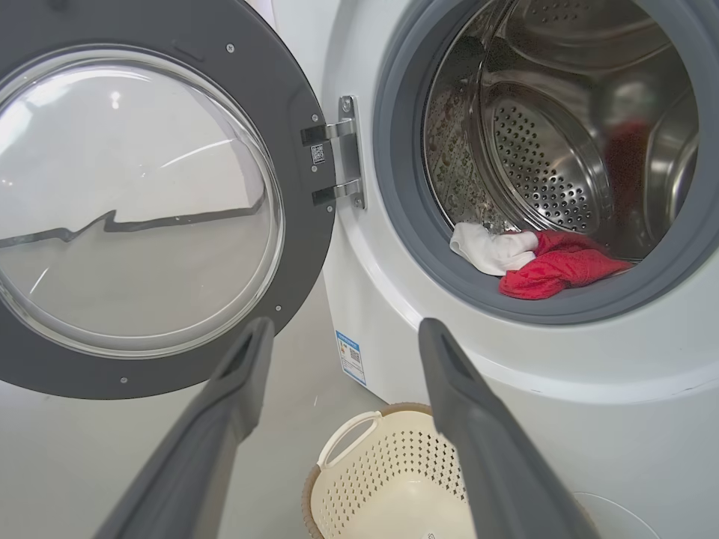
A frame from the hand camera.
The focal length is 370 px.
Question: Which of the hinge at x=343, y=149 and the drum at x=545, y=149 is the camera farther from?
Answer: The drum is the more distant one.

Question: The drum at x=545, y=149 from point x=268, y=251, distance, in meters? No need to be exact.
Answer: I get 0.53 meters.

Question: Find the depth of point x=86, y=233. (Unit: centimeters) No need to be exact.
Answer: Somewhere near 34 centimeters.

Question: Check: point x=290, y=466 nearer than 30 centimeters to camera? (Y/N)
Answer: N

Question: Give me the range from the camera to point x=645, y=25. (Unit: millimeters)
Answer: 504 millimeters, roughly.

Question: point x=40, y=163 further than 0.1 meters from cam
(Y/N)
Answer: Y

